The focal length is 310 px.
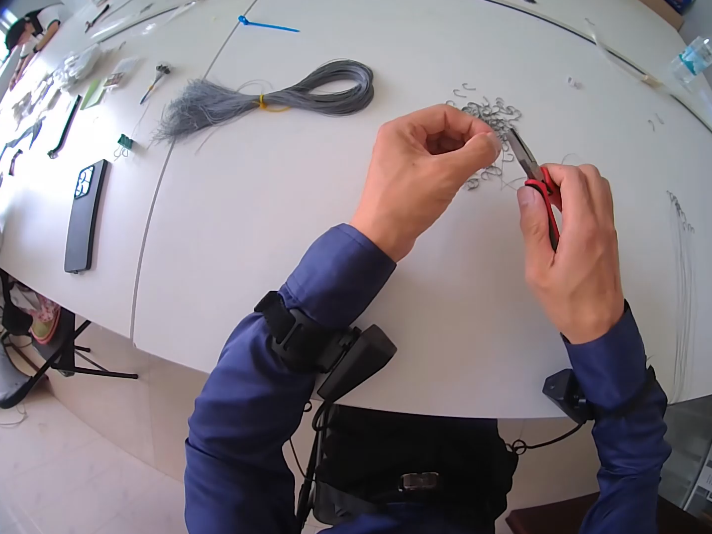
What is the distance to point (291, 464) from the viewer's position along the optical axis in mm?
593

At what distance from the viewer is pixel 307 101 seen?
0.29 metres

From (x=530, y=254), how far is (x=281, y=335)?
18.2 centimetres

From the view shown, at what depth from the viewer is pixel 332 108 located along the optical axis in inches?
11.50

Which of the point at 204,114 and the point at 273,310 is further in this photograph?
the point at 204,114

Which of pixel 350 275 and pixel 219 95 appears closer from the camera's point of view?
pixel 350 275

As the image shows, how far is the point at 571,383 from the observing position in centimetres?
20.9

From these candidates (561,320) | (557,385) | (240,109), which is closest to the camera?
(561,320)

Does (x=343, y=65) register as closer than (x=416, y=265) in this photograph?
No

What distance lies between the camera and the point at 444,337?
24.9cm

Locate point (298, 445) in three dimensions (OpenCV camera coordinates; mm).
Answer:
(-153, 438, 654)

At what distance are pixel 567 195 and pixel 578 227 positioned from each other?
25 mm

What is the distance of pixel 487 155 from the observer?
0.17 m

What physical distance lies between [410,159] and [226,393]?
0.21 m

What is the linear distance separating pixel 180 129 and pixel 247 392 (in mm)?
316

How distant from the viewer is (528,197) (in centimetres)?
18.5

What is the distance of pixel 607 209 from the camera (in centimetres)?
16.0

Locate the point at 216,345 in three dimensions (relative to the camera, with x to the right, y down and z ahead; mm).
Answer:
(-143, 77, 279)

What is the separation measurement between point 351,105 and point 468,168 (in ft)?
0.57

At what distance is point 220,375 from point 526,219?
0.26 metres

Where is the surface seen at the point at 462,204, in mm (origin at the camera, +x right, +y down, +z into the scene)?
(100, -60, 274)

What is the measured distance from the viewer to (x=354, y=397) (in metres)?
0.26

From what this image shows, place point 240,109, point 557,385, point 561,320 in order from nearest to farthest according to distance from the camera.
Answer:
point 561,320, point 557,385, point 240,109
